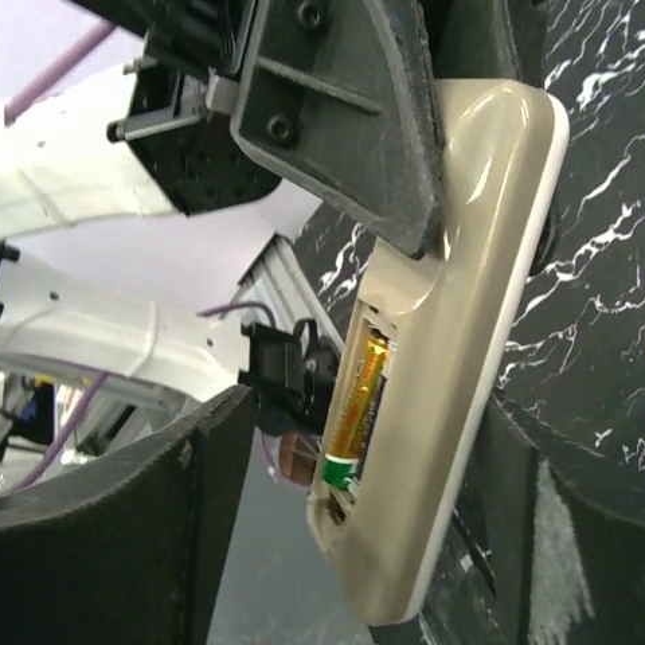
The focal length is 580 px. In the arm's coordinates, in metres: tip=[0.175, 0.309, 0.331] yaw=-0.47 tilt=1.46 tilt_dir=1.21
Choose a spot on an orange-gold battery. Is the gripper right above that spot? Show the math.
Orange-gold battery: pixel (344, 450)
Going straight down, the gripper lands at: (359, 397)
Gap right in the picture ≈ -0.006 m
Gap up in the picture ≈ -0.012 m
Picture right, in the arm's axes = (cos(yaw), sin(yaw)) = (cos(-0.47), sin(-0.47)) = (0.892, -0.453)
Picture up, in the arm's axes = (-sin(yaw), cos(yaw)) = (0.453, 0.892)
Move = gap right · picture right + gap up · picture up = -0.006 · (0.892, -0.453) + (-0.012) · (0.453, 0.892) = (-0.011, -0.008) m
Target = tip + move = (0.175, 0.309) + (-0.011, -0.008) = (0.164, 0.301) m
Distance to move = √((-0.011)² + (-0.008)²) = 0.014 m
Lined up (within 0.02 m)? 0.014 < 0.02, so yes
